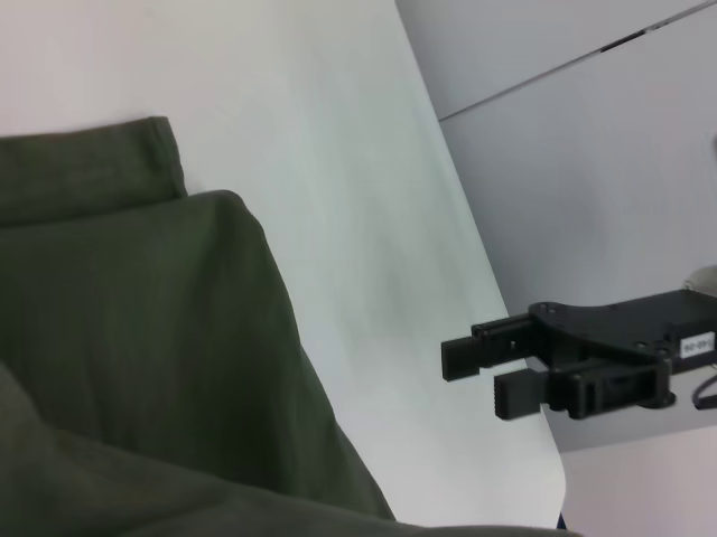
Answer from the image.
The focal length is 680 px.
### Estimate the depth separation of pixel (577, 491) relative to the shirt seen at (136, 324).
593 millimeters

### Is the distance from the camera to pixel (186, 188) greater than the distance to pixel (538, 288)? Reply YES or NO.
NO

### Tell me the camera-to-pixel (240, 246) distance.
300 millimeters

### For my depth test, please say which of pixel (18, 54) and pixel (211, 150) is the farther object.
pixel (211, 150)

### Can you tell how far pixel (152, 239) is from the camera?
266 millimeters

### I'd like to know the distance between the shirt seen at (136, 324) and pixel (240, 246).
67 millimeters

